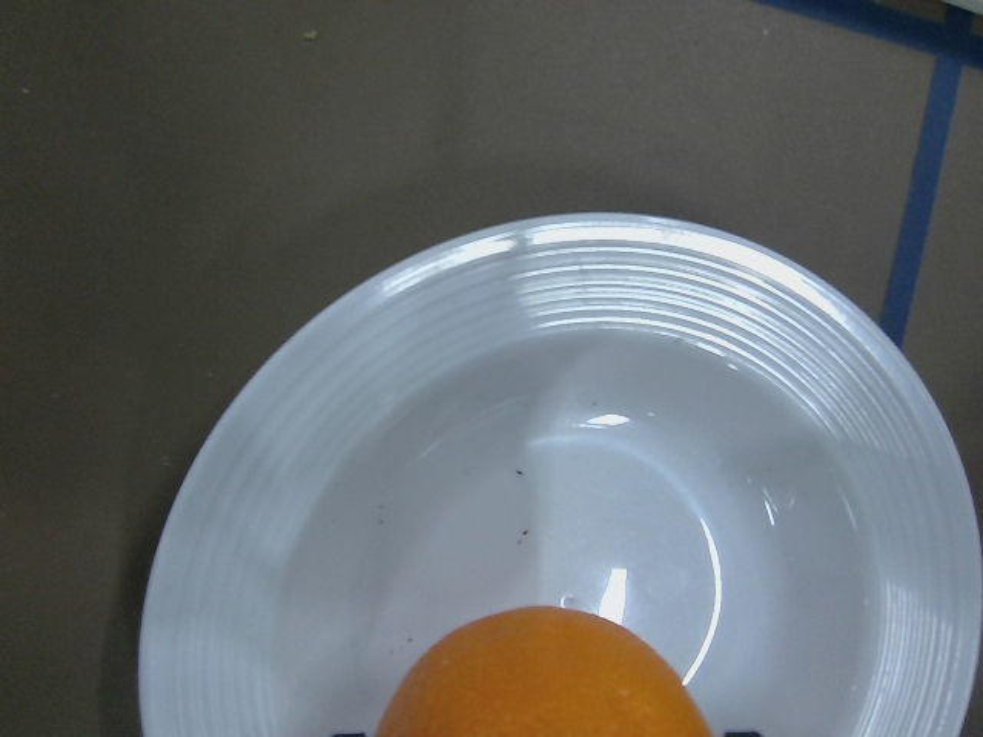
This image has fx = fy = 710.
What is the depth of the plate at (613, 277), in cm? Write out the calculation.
Physical size ≈ 19.8 cm
Opposite edges: (188, 475), (965, 475)
Size in the image = 965 − 188 = 777 px
Depth = focal length × physical size ÷ size in the image = 710 × 19.8 ÷ 777 = 18.1 cm
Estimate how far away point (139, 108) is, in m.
0.184
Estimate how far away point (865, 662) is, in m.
0.202
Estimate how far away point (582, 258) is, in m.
0.170
